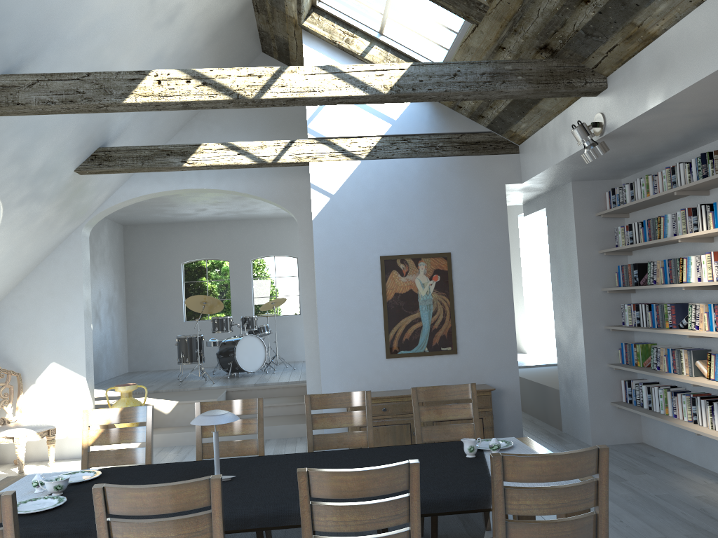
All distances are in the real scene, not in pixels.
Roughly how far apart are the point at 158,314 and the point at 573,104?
958 centimetres

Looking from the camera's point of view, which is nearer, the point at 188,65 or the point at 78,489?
the point at 78,489

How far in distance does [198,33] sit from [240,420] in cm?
386

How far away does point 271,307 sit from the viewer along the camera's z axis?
36.3 feet

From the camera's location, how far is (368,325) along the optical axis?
6.33 meters

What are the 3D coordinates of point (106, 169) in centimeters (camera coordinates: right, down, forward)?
(-253, -100, 625)

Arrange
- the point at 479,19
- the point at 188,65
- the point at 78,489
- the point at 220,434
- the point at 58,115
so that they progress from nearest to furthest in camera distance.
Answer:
1. the point at 78,489
2. the point at 220,434
3. the point at 479,19
4. the point at 58,115
5. the point at 188,65

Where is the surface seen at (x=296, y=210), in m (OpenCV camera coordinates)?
(-0.76, -0.72, 7.62)

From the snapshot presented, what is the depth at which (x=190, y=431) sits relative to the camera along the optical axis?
7631 mm

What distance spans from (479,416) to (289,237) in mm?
7507

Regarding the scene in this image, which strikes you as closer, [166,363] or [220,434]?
[220,434]

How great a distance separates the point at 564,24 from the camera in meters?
4.25

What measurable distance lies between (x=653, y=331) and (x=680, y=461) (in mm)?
1241

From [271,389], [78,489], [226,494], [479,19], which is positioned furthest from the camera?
[271,389]

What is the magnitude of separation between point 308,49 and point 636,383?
15.6 feet

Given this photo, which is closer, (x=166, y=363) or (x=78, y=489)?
(x=78, y=489)

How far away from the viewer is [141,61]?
5625mm

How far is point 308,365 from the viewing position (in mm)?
7515

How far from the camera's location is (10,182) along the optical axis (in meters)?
5.46

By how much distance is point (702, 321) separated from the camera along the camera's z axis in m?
5.06

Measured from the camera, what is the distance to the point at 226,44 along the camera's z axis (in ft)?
22.0

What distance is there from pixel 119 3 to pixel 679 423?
5.66m

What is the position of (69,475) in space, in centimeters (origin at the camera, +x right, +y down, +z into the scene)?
(-161, 115, 346)
